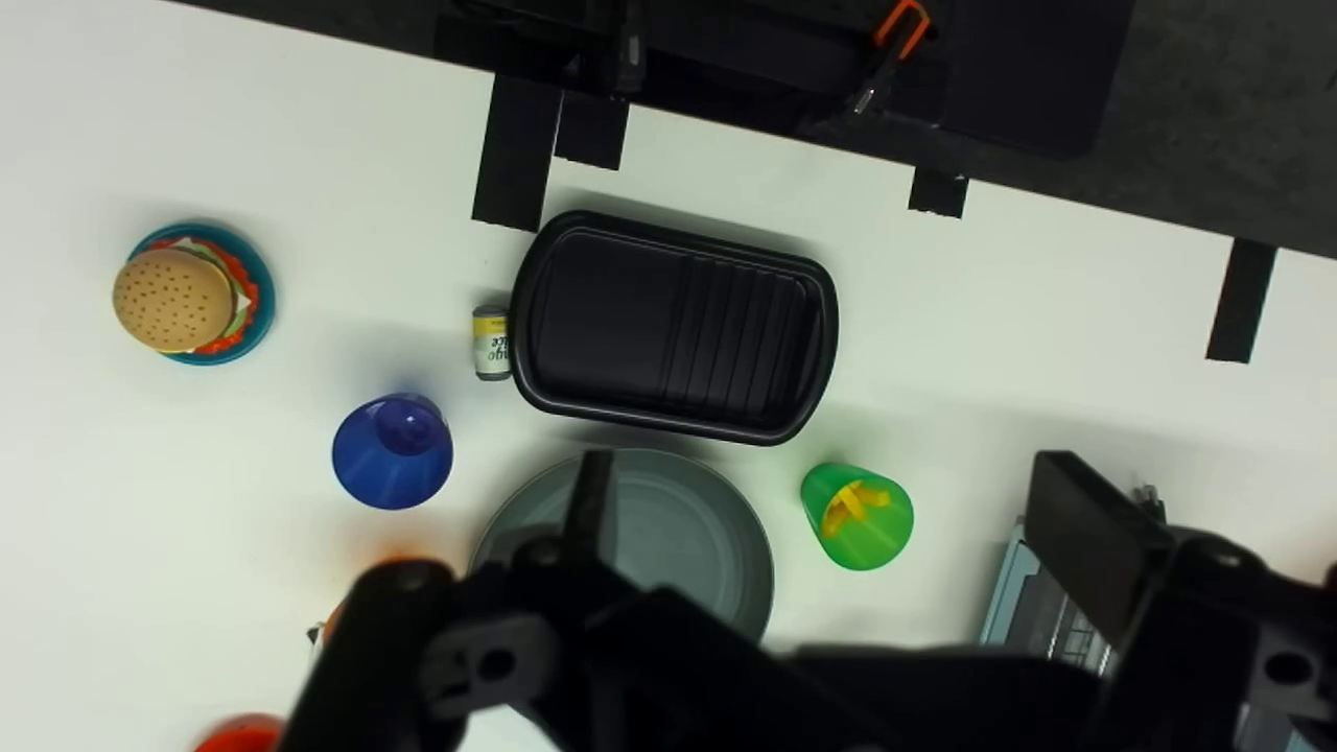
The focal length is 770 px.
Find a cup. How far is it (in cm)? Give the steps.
Pixel: (870, 540)
Endpoints: (800, 497), (909, 539)
Span in the image = √((909 − 800)² + (539 − 497)²) = 117 px
Physical span ≈ 9.5 cm
Depth = focal length × physical span ÷ span in the image = 770 × 9.5 ÷ 117 = 62.5 cm
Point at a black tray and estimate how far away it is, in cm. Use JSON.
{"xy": [606, 313], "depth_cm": 60.7}
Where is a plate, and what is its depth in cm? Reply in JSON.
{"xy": [683, 521], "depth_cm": 64.7}
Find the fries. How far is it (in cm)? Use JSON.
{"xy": [853, 502], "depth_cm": 60.4}
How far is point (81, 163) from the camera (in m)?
0.525
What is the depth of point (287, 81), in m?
0.538
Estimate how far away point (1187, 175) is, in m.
1.514
